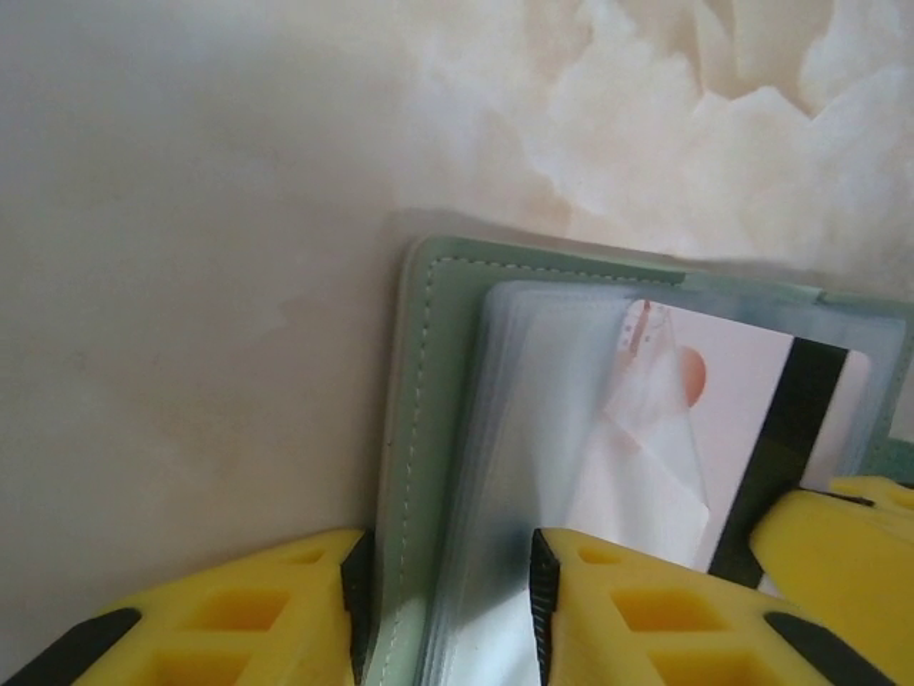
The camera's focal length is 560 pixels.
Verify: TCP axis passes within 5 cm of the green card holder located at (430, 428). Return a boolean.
True
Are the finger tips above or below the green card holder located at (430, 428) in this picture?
Below
